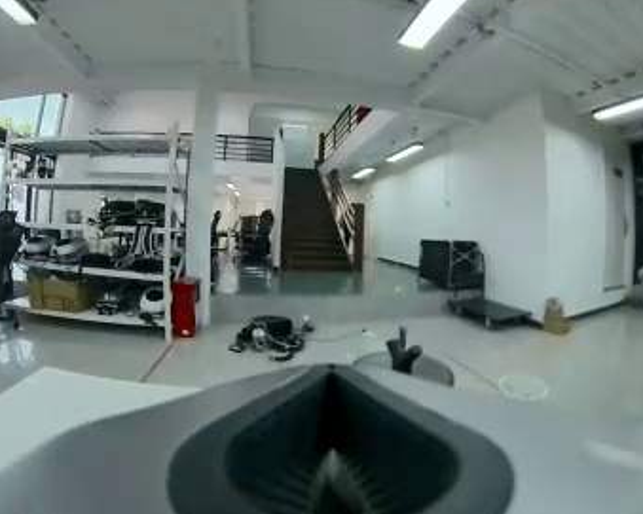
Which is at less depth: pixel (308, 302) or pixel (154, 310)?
pixel (154, 310)

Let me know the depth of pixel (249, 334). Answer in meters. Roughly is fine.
2.5 m

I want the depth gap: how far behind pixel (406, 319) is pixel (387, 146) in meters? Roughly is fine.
1.6 m

